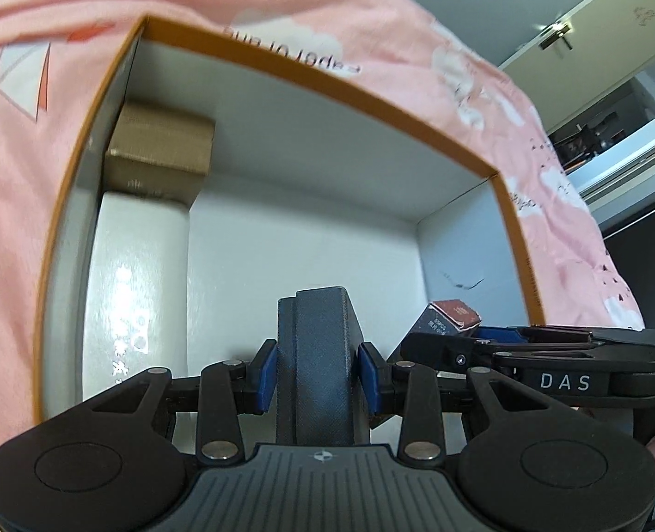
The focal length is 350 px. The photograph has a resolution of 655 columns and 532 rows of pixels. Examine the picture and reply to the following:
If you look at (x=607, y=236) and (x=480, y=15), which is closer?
(x=480, y=15)

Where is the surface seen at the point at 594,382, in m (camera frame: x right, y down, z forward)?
(0.102, 0.044, 0.097)

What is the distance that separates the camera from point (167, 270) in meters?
0.166

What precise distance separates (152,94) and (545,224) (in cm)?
70.5

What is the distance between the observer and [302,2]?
0.322 m

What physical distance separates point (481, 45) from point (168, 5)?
1.908 metres

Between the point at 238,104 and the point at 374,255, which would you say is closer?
the point at 238,104

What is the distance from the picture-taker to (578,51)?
1.315 metres

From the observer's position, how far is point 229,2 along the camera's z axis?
0.905 ft

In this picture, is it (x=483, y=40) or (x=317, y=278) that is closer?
(x=317, y=278)

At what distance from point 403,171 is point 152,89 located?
0.608 ft

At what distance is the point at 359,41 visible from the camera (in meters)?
0.369

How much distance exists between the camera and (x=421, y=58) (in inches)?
17.20

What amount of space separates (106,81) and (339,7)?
0.376 m

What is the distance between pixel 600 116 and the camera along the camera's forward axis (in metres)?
2.954

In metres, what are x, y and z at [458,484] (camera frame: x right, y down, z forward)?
(0.024, 0.040, 0.052)

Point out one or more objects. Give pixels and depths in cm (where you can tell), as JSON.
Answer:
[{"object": "dark blue-grey flat box", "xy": [316, 351], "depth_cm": 12.7}, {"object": "door", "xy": [598, 14]}, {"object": "open orange-rimmed box", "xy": [358, 93], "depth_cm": 18.0}, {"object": "picture box", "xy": [453, 321], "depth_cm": 18.3}]

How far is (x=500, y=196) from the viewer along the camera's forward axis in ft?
0.880
